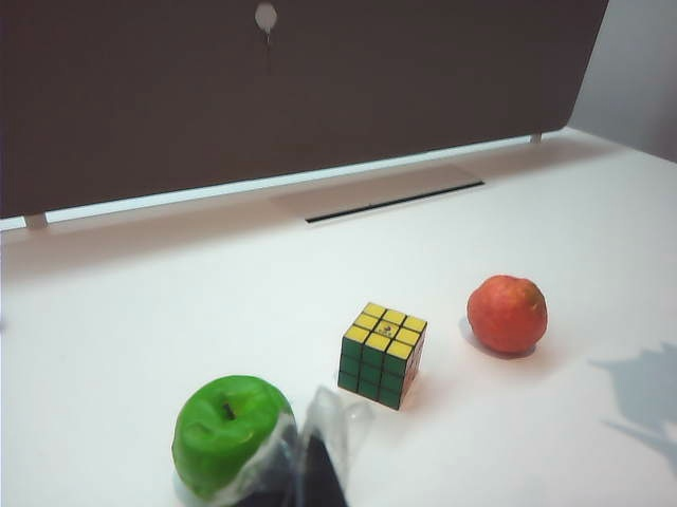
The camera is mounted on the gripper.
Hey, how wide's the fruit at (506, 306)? 2.8in.
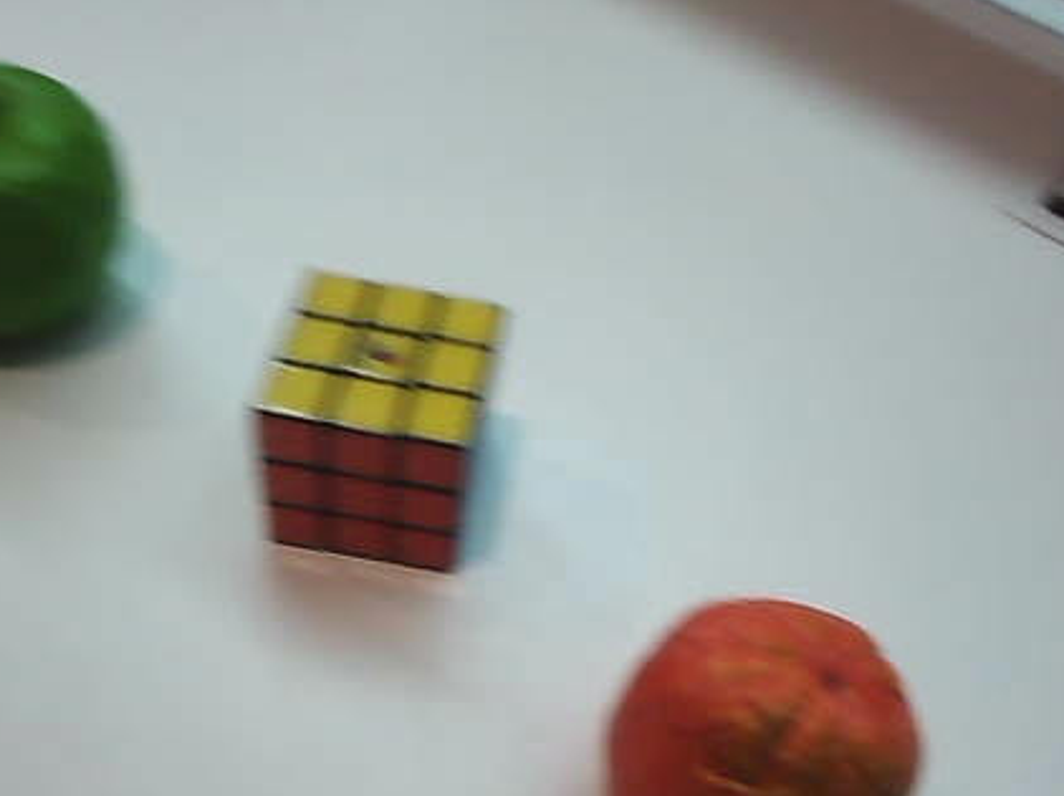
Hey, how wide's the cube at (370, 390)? 2.4in.
